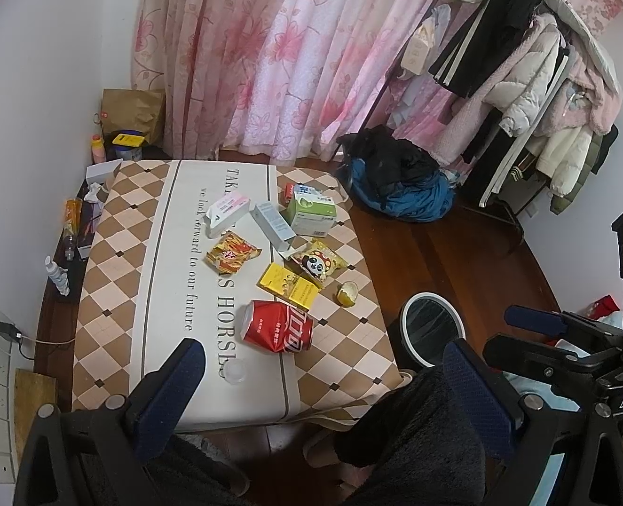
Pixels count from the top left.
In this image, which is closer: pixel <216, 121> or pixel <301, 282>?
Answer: pixel <301, 282>
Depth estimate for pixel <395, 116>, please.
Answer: 119.7 centimeters
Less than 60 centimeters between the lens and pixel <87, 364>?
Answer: yes
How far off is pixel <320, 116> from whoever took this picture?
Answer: 129.9 centimeters
